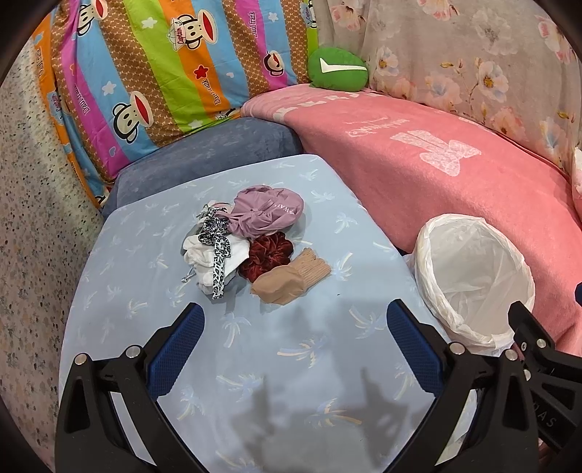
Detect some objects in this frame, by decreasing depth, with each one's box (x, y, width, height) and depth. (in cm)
- green pillow: [307, 47, 61, 45], 95.6 cm
- dark red scrunchie: [239, 231, 55, 51], 30.6 cm
- white cloth: [195, 234, 55, 58], 29.3 cm
- leopard print hair scrunchie: [199, 207, 32, 92], 28.2 cm
- beige sock: [251, 249, 80, 56], 25.7 cm

